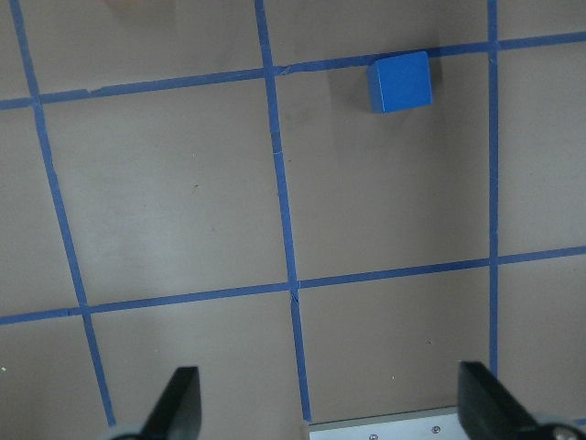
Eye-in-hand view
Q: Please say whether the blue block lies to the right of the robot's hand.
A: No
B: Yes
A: B
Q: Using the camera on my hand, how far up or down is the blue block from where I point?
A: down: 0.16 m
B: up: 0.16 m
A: B
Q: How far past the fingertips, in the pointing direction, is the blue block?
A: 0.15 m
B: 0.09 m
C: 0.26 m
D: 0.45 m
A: C
